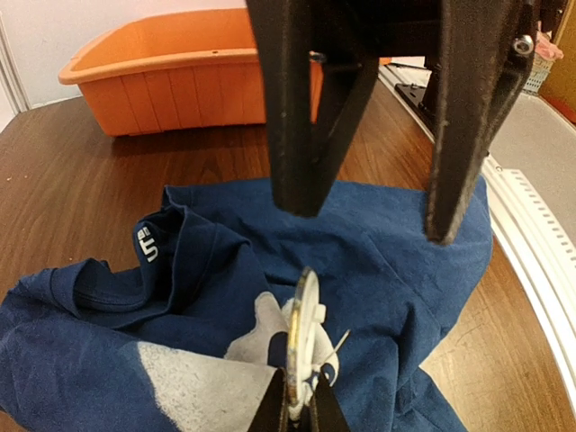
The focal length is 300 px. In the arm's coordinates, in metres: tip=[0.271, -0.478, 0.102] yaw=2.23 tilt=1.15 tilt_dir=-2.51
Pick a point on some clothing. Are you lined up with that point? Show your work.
Clothing: pixel (124, 373)
Where the gripper would land if lowered vertically: (299, 381)
Gap right in the image ≈ -0.074 m
Gap up in the image ≈ -0.001 m
Image right, in the arm's axes = (cos(yaw), sin(yaw)) = (cos(2.23), sin(2.23)) = (-0.612, 0.790)
Image up, in the arm's axes = (-sin(yaw), cos(yaw)) = (-0.790, -0.612)
Move = gap right × image right + gap up × image up = -0.074 × (-0.612, 0.790) + (-0.001) × (-0.790, -0.612) = (0.046, -0.058) m
New position = tip + move = (0.271, -0.478) + (0.046, -0.058) = (0.317, -0.536) m
Length of the move = √(0.046² + (-0.058)²) = 0.074 m
Lined up (within 0.02 m)? 0.074 ≥ 0.02, so no
